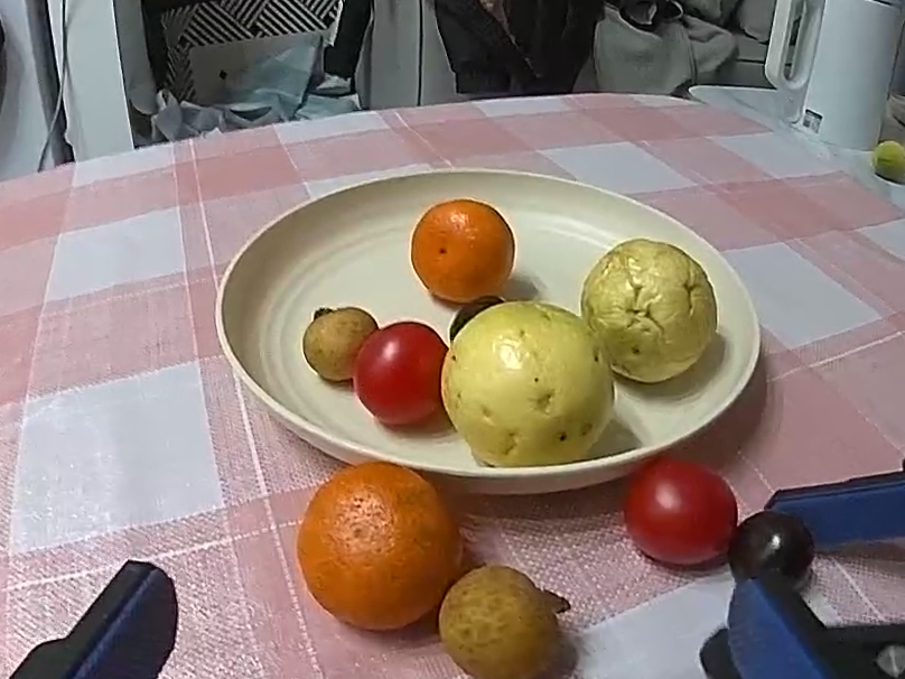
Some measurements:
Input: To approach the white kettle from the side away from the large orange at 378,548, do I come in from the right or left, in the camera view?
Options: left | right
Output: right
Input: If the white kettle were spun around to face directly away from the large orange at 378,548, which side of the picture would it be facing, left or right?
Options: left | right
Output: right
